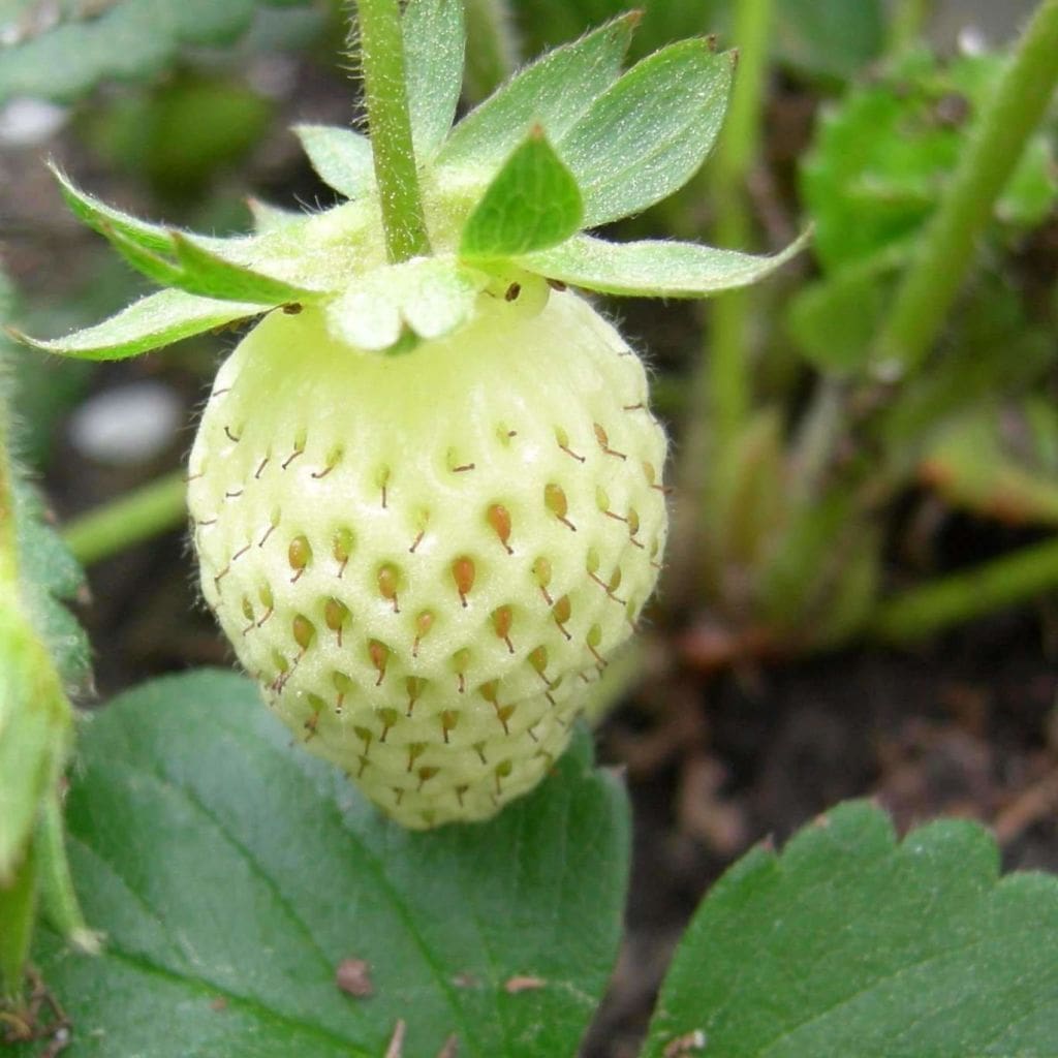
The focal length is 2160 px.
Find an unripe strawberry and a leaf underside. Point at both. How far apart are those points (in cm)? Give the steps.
Unripe strawberry: at (440, 406), depth: about 10.7 cm
Leaf underside: at (654, 267), depth: about 10.9 cm
Offset in the image plane: about 1.3 cm
Depth offset = 10.9 - 10.7 = 0.2 cm
Straight-line distance = sqrt(offset in the image plane^2 + depth offset^2) = sqrt(1.3^2 + 0.2^2) = 1.3 cm
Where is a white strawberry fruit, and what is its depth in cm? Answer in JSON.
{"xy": [431, 541], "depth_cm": 10.6}
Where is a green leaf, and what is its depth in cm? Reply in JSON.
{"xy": [236, 256], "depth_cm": 10.9}
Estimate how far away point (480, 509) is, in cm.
10.6
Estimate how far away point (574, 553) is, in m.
0.108
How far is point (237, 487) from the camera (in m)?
0.111
